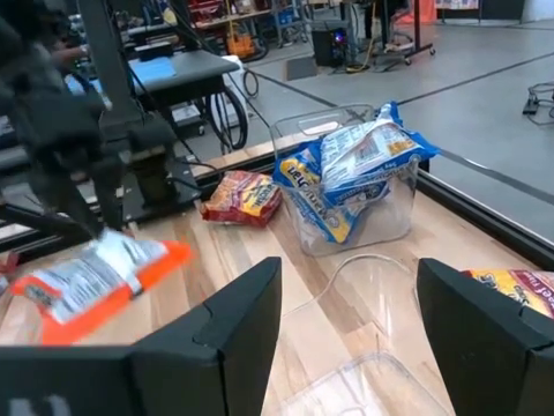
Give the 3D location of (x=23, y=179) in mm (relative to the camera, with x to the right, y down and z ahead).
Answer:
(-210, -24, 334)

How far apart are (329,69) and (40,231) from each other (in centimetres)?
487.6

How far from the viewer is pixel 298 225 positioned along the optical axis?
1.620 feet

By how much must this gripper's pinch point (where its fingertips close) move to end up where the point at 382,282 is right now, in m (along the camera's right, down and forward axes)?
(0.097, 0.066, 0.306)

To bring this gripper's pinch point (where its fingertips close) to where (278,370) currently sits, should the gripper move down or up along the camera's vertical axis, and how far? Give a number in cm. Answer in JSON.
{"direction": "down", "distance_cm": 13.2}

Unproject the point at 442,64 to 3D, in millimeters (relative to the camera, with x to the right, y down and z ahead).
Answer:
(2025, -1759, 4370)

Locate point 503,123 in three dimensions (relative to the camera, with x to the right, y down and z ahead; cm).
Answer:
(181.5, -68.1, 280.8)

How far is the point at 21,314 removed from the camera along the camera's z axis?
511 mm

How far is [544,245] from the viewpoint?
383 mm

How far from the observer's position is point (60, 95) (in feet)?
1.069

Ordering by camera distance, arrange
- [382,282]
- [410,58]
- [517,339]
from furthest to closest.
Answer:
[410,58]
[382,282]
[517,339]

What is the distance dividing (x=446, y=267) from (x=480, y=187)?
7.683 feet

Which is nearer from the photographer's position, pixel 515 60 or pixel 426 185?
pixel 426 185

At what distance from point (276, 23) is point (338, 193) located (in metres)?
5.586

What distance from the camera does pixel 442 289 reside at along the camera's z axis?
8.6cm

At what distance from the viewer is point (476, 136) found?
2.688m

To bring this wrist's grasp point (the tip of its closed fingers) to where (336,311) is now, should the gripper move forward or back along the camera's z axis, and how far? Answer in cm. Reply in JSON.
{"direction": "forward", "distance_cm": 28.7}

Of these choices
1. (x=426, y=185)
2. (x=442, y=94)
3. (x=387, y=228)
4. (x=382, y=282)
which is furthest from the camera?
(x=442, y=94)

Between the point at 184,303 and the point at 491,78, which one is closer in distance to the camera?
the point at 184,303

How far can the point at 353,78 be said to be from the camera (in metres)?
4.582

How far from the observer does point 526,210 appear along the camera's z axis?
1850 mm

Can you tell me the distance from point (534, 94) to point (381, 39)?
2348 mm

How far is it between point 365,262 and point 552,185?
2.147 metres

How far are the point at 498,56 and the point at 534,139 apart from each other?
2.352 meters

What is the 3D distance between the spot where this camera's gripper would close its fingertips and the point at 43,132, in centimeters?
30.3

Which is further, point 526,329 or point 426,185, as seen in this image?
point 426,185

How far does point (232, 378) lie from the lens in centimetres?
6.7
